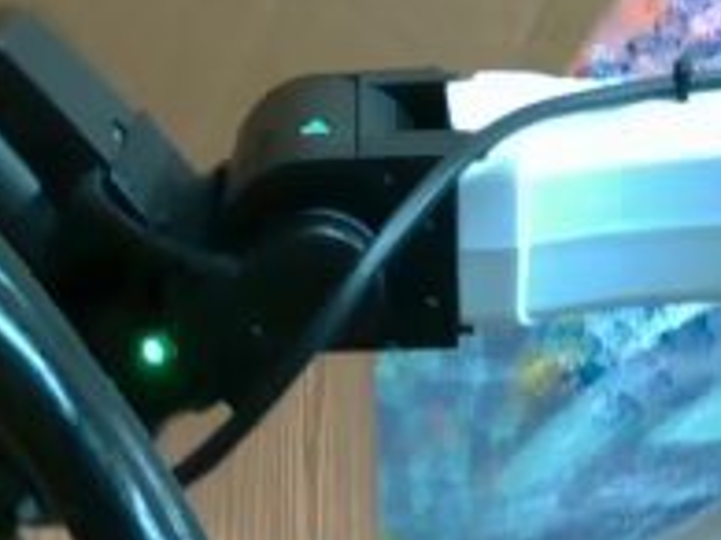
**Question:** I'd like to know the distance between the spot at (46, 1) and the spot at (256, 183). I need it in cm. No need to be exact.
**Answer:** 61 centimetres

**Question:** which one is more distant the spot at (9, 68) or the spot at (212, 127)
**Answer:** The spot at (212, 127) is further.

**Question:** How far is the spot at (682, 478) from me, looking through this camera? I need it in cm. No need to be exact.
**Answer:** That's 107 centimetres.

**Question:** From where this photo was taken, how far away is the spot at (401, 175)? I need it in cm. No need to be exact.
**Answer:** Depth: 31 centimetres.

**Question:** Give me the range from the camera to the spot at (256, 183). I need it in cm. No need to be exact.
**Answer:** The spot at (256, 183) sits about 31 centimetres away.

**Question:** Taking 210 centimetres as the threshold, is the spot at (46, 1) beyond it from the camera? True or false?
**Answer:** False.

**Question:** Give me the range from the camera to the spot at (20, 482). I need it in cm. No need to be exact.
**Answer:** The camera is 34 centimetres from the spot at (20, 482).

